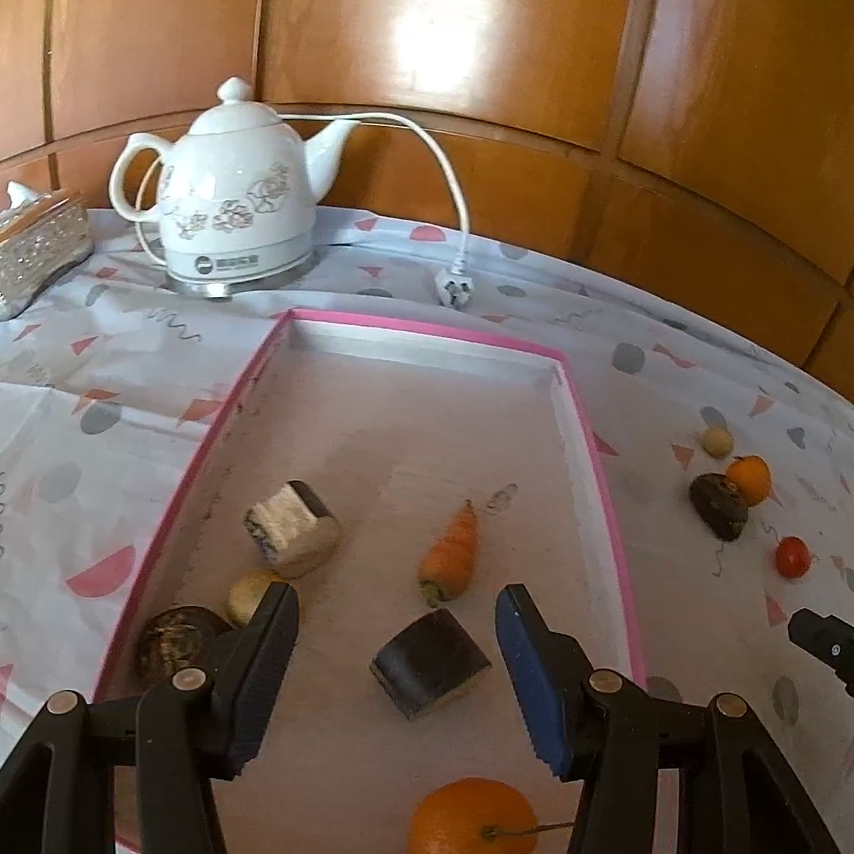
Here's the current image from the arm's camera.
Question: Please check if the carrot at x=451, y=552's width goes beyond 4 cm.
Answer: Nope.

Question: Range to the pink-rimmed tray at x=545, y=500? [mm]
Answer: About 225 mm.

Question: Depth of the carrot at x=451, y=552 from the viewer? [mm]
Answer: About 179 mm.

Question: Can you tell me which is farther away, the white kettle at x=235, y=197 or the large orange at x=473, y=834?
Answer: The white kettle.

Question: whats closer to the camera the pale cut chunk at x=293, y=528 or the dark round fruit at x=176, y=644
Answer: The dark round fruit.

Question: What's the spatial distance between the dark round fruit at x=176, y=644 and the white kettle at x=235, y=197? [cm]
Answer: About 31.9 cm.

